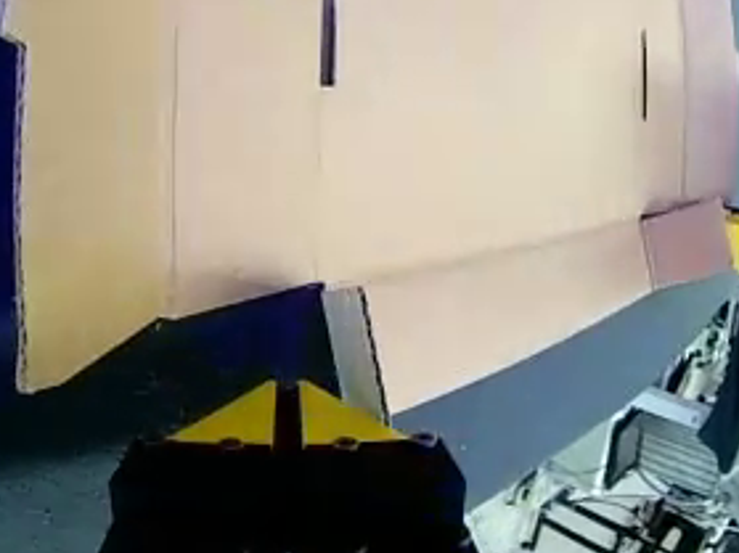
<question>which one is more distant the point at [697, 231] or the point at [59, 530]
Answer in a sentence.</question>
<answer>Measured from the camera, the farther of the point at [697, 231] and the point at [59, 530] is the point at [697, 231].</answer>
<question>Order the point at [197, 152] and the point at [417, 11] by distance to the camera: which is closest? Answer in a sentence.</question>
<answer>Checking the point at [197, 152] against the point at [417, 11], the one with less depth is the point at [197, 152].</answer>
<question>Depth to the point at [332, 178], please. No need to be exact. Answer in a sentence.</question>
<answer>Relative to the camera, the point at [332, 178] sits at a depth of 128 mm.</answer>
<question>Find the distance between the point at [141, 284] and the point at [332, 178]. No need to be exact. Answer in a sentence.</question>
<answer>The distance separating the point at [141, 284] and the point at [332, 178] is roughly 50 mm.</answer>
